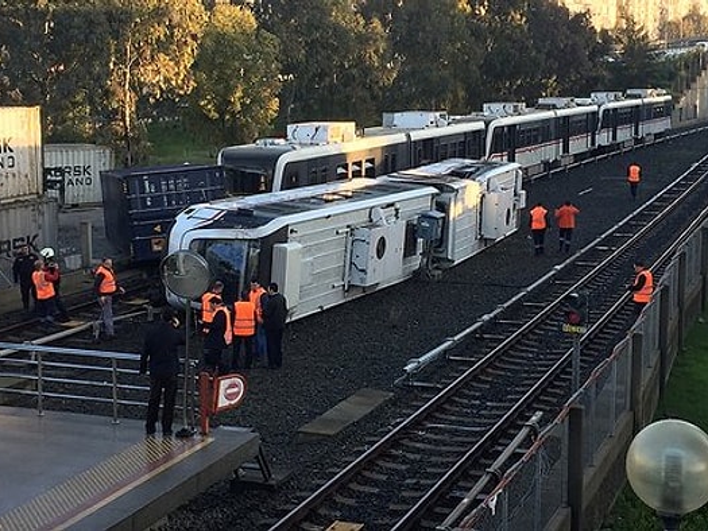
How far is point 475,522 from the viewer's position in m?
8.96

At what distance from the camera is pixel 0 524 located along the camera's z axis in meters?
10.1

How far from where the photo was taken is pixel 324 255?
73.5 ft

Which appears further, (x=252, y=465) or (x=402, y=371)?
(x=402, y=371)

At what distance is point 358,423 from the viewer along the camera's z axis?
1584 centimetres

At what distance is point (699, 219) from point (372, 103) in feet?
103

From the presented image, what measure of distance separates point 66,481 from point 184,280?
2.31 metres

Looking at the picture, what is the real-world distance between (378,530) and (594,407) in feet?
9.99

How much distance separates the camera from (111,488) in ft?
35.9

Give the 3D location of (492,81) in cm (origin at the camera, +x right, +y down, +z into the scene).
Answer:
(946, -1254, 7747)

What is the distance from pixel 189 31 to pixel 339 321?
83.8 ft

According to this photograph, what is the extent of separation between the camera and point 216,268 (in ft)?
67.7

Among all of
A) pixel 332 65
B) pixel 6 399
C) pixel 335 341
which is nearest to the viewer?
pixel 6 399

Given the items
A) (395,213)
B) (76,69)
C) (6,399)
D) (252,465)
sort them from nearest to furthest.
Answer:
1. (252,465)
2. (6,399)
3. (395,213)
4. (76,69)

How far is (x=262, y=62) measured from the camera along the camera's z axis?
164 feet

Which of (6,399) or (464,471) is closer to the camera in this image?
(464,471)

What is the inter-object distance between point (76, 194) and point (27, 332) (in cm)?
2226

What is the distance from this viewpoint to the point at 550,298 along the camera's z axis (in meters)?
25.1

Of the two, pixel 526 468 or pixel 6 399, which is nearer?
pixel 526 468

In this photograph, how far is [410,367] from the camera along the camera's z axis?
17472 millimetres

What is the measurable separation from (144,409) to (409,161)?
2176 cm

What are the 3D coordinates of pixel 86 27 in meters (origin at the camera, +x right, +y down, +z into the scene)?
(-10.14, -9.04, 43.46)

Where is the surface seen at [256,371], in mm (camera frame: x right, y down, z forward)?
(-1596, 1741, 18765)
